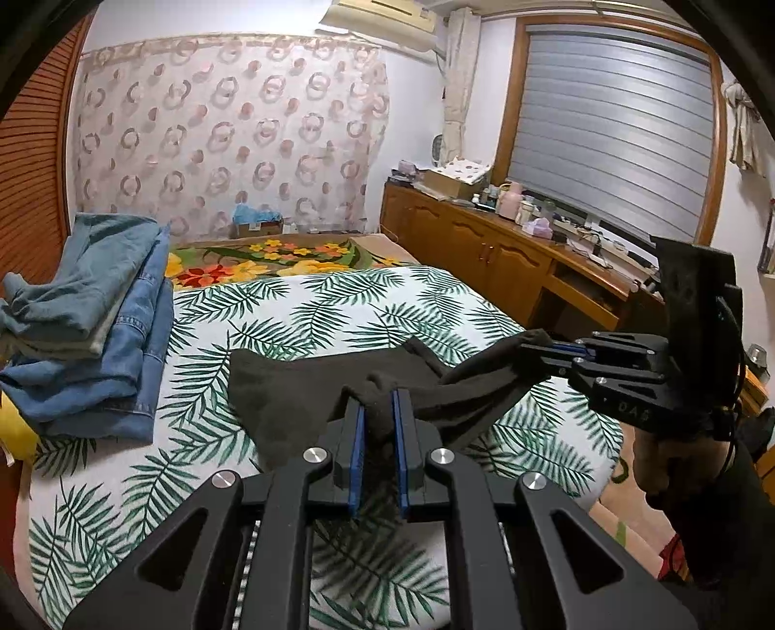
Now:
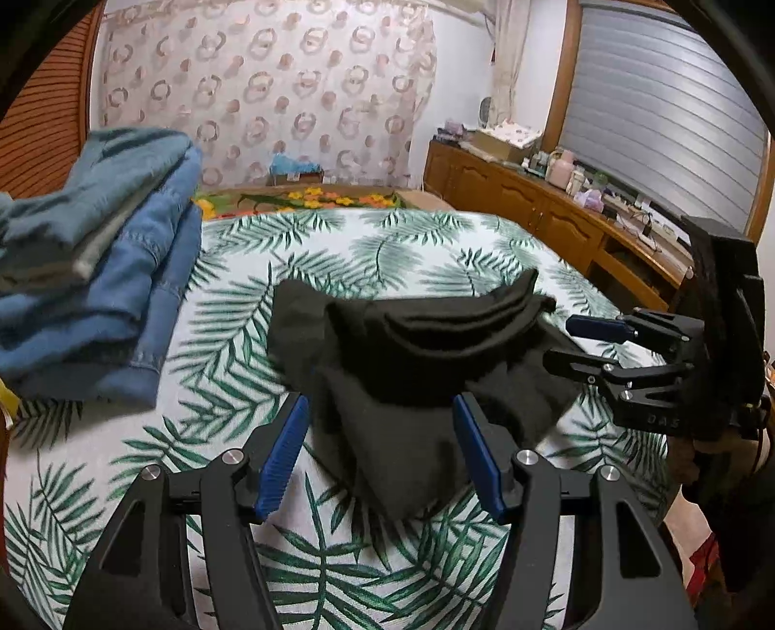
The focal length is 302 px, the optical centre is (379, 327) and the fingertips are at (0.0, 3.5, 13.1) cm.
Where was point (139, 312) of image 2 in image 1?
[136, 376]
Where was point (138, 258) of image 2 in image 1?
[132, 336]
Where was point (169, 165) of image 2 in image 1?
[145, 254]
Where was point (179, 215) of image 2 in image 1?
[156, 295]
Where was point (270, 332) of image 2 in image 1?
[228, 388]
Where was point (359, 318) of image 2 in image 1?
[293, 374]
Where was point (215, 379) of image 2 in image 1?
[193, 422]
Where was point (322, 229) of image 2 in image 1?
[269, 297]
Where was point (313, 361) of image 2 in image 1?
[256, 408]
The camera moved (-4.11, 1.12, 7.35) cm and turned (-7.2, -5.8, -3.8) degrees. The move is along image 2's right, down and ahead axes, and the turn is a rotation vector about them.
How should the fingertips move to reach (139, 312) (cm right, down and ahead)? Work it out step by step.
Same point in image 1: (136, 376)
Lens distortion: too large to triangulate
Depth by eye ≈ 13.3 cm
Right of the camera ≈ -13.9 cm
Down from the camera ≈ -0.8 cm
From the fingertips = (right, down, depth) - fingertips = (-13.9, -0.8, 13.3) - (0.0, 3.5, 13.1) = (-13.9, -4.3, 0.2) cm
Between the fingers? no
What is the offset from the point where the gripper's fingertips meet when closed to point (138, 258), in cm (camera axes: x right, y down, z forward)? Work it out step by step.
Same point in image 1: (132, 336)
Lens distortion: too large to triangulate
Depth by eye ≈ 13.4 cm
Right of the camera ≈ -14.4 cm
Down from the camera ≈ -4.1 cm
From the fingertips = (right, down, depth) - fingertips = (-14.4, -4.1, 13.4) - (0.0, 3.5, 13.1) = (-14.4, -7.6, 0.3) cm
Between the fingers? no
